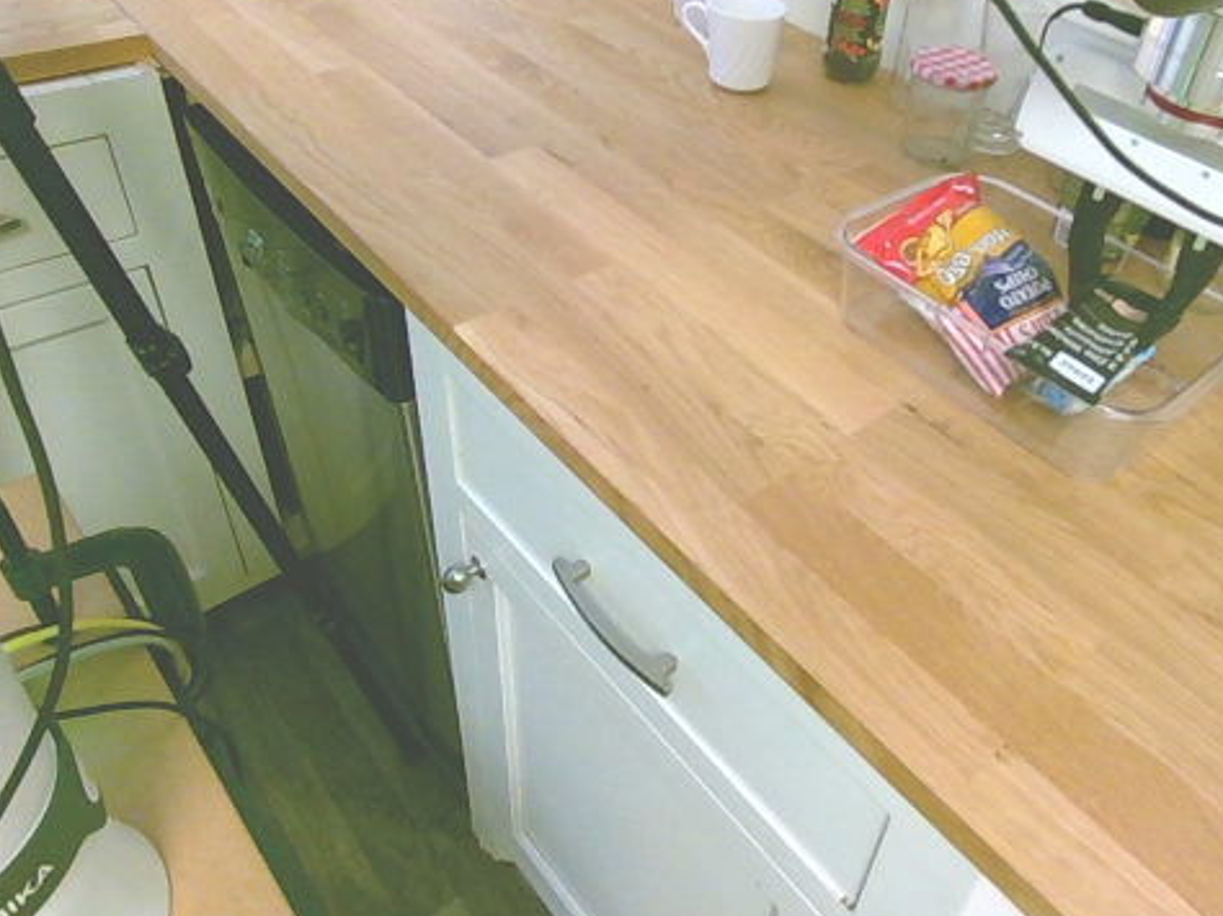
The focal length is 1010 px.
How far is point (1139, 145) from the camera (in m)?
0.57
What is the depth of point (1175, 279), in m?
0.59
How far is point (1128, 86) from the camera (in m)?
0.56
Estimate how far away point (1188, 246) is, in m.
0.58
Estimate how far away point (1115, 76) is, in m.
0.57
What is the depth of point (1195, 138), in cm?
55.0
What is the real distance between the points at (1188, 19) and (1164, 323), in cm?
18.9
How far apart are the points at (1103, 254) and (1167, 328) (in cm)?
6.0
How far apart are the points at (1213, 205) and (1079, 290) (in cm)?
11.1
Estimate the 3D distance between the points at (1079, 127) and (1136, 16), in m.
0.07
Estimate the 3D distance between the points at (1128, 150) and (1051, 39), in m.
0.09
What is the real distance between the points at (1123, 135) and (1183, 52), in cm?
7.4
